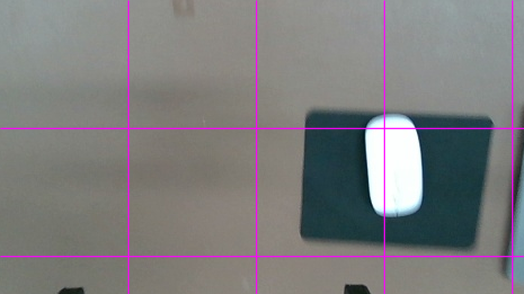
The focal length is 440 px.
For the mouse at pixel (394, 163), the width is 6 centimetres.
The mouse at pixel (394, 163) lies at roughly 49 centimetres from the camera.
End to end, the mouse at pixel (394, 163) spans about 12 centimetres.
